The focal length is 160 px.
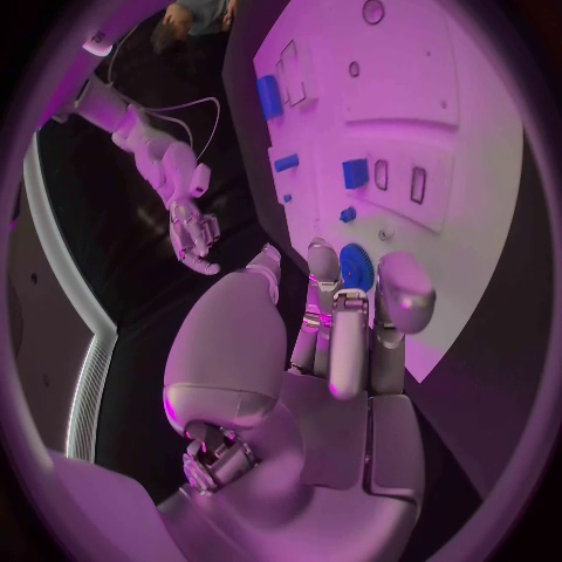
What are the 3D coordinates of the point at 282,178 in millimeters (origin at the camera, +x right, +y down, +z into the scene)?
(0, -161, 291)

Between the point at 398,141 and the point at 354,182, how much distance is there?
0.051 m

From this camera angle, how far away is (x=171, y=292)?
1.194 m

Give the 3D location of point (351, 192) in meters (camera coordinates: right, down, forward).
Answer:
(0.081, -0.083, 0.167)

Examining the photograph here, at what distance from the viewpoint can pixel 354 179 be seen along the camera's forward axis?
12.8 cm

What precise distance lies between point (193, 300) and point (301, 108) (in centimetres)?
119.8

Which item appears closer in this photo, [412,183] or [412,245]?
[412,183]

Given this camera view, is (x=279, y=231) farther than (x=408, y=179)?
Yes

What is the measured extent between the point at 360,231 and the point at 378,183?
64 millimetres

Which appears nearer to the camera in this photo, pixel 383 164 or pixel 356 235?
pixel 383 164

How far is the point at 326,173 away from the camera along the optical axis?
0.193 m

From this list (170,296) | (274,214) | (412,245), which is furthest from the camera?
(170,296)

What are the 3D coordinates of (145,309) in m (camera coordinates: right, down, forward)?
(-1.307, 0.220, 1.182)

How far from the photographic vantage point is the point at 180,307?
42.97 inches

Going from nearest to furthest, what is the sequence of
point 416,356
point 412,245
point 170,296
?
point 412,245 → point 416,356 → point 170,296

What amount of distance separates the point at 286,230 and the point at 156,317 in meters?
1.300

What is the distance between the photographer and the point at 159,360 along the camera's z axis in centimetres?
78.1

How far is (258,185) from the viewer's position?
1.573 feet

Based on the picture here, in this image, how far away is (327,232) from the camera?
25.5 centimetres

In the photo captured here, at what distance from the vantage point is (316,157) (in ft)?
0.636

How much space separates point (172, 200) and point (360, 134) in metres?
0.445

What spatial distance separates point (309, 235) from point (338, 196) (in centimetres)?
12.0

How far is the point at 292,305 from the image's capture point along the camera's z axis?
87.1 centimetres
